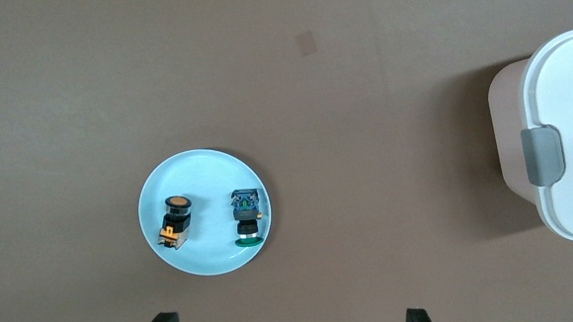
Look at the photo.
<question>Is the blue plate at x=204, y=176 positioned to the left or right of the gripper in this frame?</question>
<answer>left</answer>
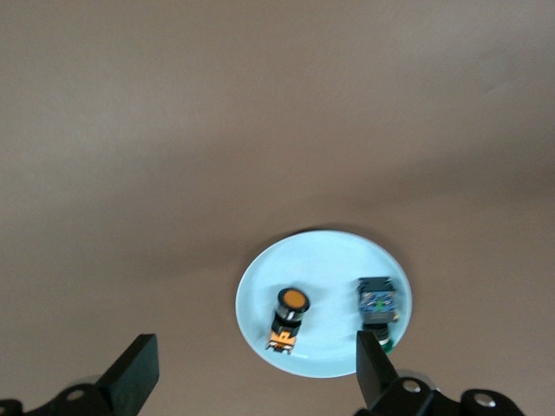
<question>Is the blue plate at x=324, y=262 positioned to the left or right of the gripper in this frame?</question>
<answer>right</answer>
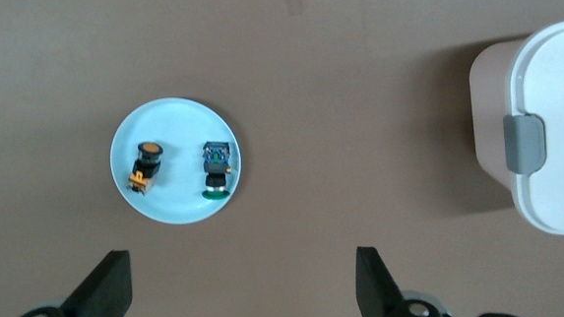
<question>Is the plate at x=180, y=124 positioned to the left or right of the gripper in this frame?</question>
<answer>left</answer>
